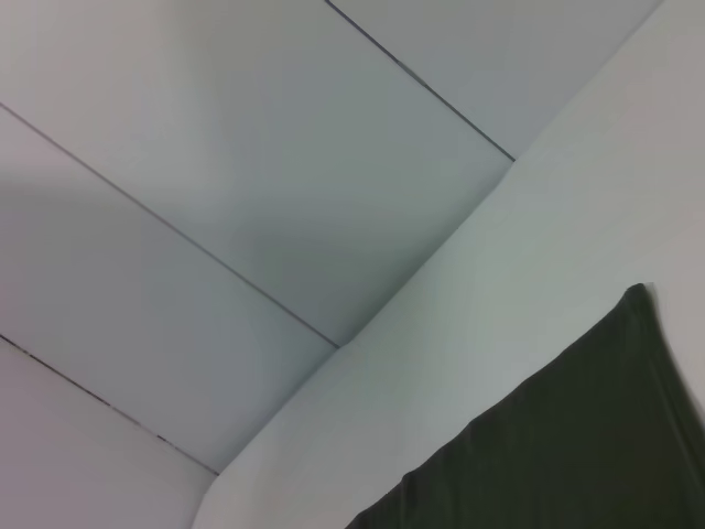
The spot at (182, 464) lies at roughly 1212 mm from the camera.
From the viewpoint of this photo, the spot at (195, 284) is 1058 mm away.
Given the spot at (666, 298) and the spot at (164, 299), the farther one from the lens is the spot at (164, 299).
